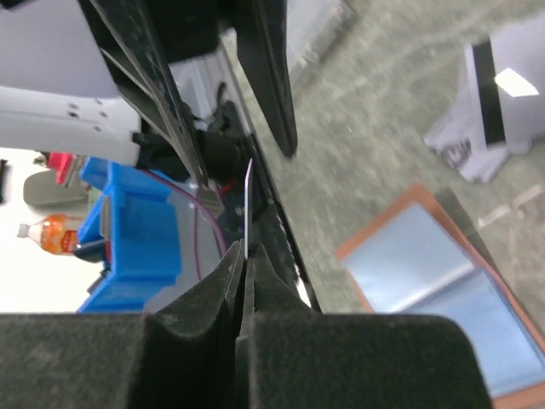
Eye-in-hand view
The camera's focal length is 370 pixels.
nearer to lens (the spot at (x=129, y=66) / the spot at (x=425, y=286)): The spot at (x=129, y=66).
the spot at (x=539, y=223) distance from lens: 0.243 m.
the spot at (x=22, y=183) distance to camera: 2.653 m.
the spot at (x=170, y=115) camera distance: 0.152 m.
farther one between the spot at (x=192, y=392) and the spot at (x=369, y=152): The spot at (x=369, y=152).
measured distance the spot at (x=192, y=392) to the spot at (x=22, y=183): 3.188 m.
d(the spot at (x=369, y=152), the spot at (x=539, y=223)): 0.152 m.
